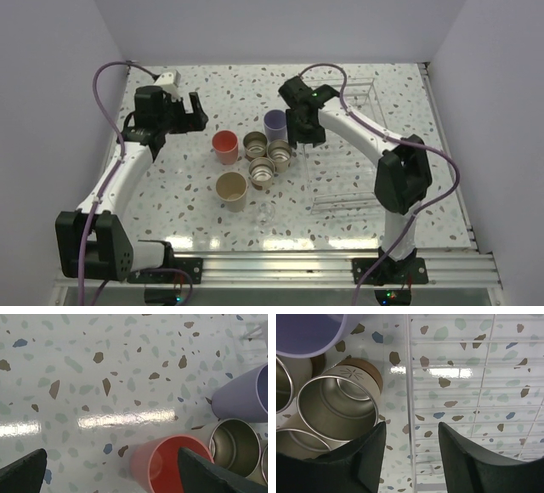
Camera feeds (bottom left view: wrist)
Question: In this image, how far are the gripper's fingertips from the pink-red cup seen at (166, 469)?
Answer: Approximately 192 mm.

